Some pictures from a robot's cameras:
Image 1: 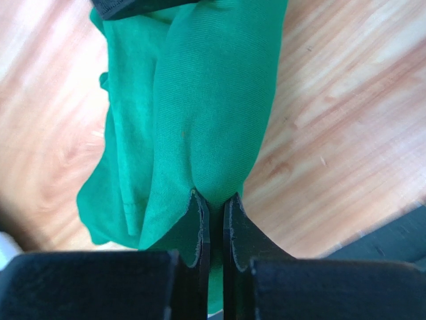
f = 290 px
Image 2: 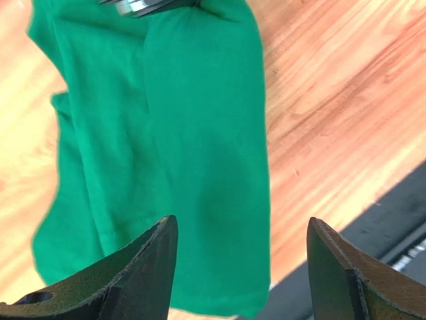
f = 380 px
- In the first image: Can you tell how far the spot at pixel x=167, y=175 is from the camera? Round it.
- I'd say 0.14 m.
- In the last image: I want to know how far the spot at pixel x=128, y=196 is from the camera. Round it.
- I'd say 0.24 m.
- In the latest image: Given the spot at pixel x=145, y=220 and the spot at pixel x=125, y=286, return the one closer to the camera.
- The spot at pixel x=125, y=286, it seems.
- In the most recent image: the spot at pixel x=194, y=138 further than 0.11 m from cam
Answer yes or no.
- yes
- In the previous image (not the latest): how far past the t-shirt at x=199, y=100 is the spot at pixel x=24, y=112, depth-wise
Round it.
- It's 0.14 m deeper.
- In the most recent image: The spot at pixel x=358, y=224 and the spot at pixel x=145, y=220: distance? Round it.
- Best guess: 0.14 m.
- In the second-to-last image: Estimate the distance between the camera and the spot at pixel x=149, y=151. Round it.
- That's 0.19 m.
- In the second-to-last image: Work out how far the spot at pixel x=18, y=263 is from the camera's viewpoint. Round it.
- The spot at pixel x=18, y=263 sits about 0.03 m away.
